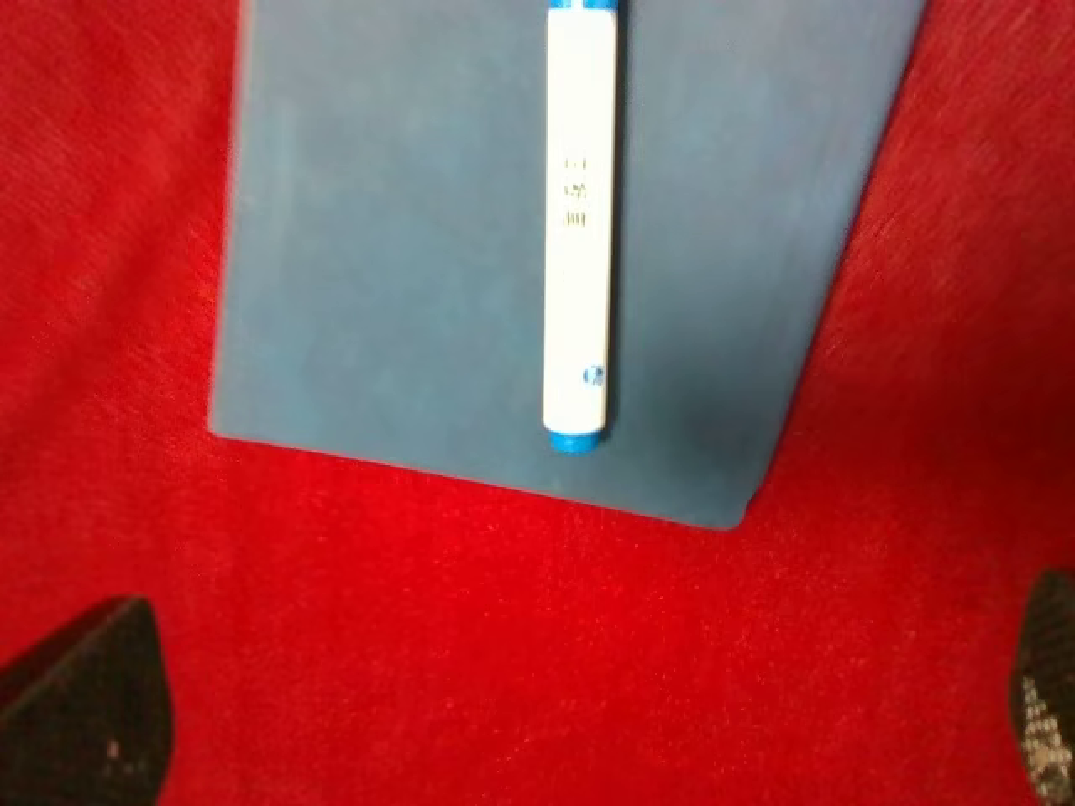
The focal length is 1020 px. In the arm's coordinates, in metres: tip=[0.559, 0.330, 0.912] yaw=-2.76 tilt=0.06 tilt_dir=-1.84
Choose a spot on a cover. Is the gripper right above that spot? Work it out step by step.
Cover: pixel (370, 251)
Spot straight below the gripper: (535, 322)
Error right in the picture ≈ -0.042 m
Error up in the picture ≈ 0.020 m
Picture right, in the arm's axes = (cos(yaw), sin(yaw)) = (cos(-2.76), sin(-2.76)) = (-0.928, -0.372)
Picture up, in the arm's axes = (-sin(yaw), cos(yaw)) = (0.372, -0.928)
Move = error right × picture right + error up × picture up = -0.042 × (-0.928, -0.372) + 0.020 × (0.372, -0.928) = (0.046, -0.003) m
Target = tip + move = (0.559, 0.330) + (0.046, -0.003) = (0.605, 0.327) m
Distance to move = √(0.046² + (-0.003)²) = 0.046 m
Lined up (within 0.02 m)? 0.046 ≥ 0.02, so no
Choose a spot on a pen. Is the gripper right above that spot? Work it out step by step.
Pen: pixel (582, 234)
Spot straight below the gripper: (535, 322)
Error right in the picture ≈ 0.011 m
Error up in the picture ≈ 0.026 m
Picture right, in the arm's axes = (cos(yaw), sin(yaw)) = (cos(-2.76), sin(-2.76)) = (-0.928, -0.372)
Picture up, in the arm's axes = (-sin(yaw), cos(yaw)) = (0.372, -0.928)
Move = error right × picture right + error up × picture up = 0.011 × (-0.928, -0.372) + 0.026 × (0.372, -0.928) = (-0.001, -0.028) m
Target = tip + move = (0.559, 0.330) + (-0.001, -0.028) = (0.558, 0.302) m
Distance to move = √((-0.001)² + (-0.028)²) = 0.028 m
Lined up (within 0.02 m)? 0.028 ≥ 0.02, so no
